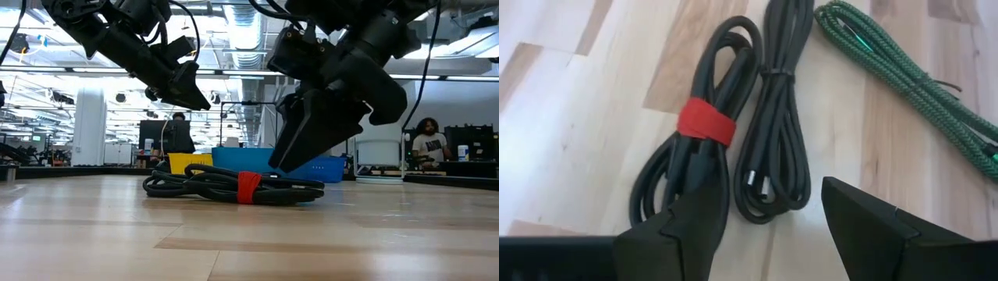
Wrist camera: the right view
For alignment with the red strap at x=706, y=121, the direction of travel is left.
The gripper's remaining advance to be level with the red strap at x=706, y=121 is 0.02 metres.
